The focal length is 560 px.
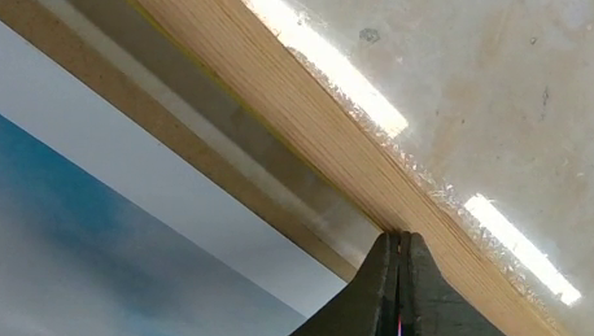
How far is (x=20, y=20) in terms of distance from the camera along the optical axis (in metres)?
0.120

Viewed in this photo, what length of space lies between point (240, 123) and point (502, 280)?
101 millimetres

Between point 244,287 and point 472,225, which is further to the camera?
point 472,225

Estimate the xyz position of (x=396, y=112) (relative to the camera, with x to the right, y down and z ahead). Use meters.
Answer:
(0.028, -0.016, 0.157)

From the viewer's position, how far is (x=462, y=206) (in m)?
0.175

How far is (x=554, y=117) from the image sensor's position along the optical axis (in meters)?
0.178

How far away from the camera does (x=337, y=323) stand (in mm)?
85

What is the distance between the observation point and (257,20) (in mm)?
128

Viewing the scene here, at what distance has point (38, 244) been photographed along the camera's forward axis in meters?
0.133

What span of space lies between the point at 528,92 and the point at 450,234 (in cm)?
5.4

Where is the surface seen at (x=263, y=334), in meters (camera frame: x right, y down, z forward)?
(-0.008, 0.046, 0.158)

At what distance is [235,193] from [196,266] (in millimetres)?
21

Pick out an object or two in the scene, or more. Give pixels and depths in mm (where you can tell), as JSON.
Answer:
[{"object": "brown board", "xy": [34, 31], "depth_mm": 122}, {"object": "clear pane", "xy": [568, 31]}]

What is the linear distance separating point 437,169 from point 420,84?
0.089 ft

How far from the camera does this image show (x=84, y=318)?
0.465 ft

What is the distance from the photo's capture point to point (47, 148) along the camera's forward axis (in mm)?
128

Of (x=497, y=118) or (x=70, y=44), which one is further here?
(x=497, y=118)

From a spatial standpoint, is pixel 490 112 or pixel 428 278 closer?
pixel 428 278
